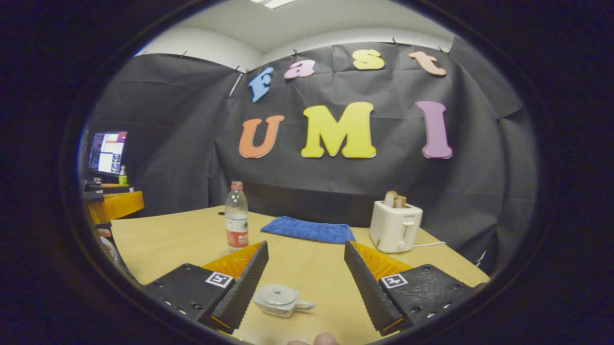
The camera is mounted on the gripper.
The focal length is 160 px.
> Camera-to-spot at (404,233) range in millimetres? Number only.
385
> Give a pixel on the counter, and its distance along the optical axis in millimetres. It may not be in the frame, in which case answer 'none'.
(316,263), 370 mm
> Locate a toaster and estimate the distance from the camera (millimetres). It may not be in the frame, in which case answer 'none'.
(395,226), 398 mm
> How far away from the viewer does the blue cloth at (308,229) sit in millimetres? Number only. It may not be in the frame, in which case answer 'none'.
605
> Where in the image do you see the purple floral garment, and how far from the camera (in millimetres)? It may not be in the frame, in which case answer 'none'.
none
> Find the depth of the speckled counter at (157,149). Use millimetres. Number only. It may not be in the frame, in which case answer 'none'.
none
> how much further is the spot at (232,104) than the spot at (240,232) from the cam
Use millimetres. Number only.
799
